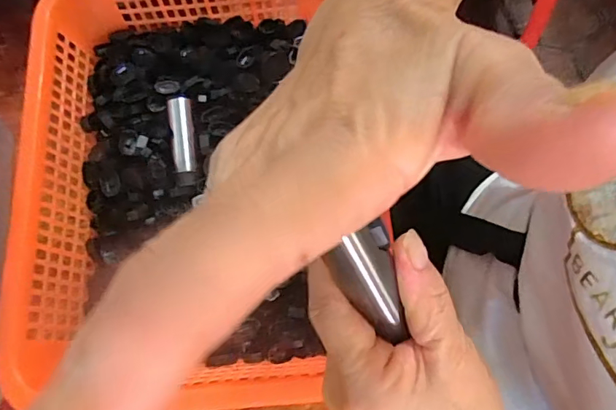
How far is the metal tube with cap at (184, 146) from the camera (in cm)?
39.4
